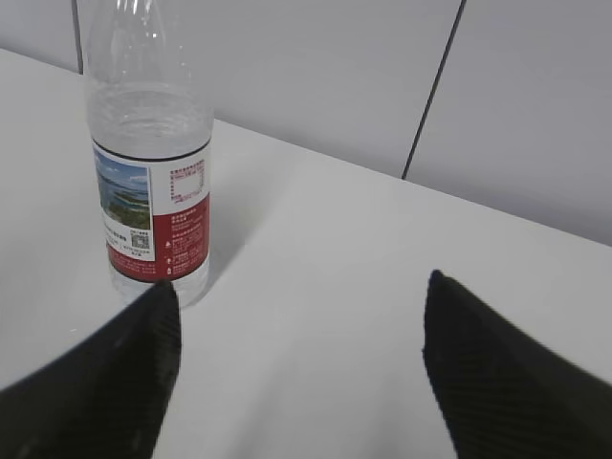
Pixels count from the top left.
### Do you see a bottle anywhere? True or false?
true

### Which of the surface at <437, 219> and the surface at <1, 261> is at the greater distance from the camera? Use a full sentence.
When the surface at <437, 219> and the surface at <1, 261> are compared by camera distance, the farther is the surface at <437, 219>.

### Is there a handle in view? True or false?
false

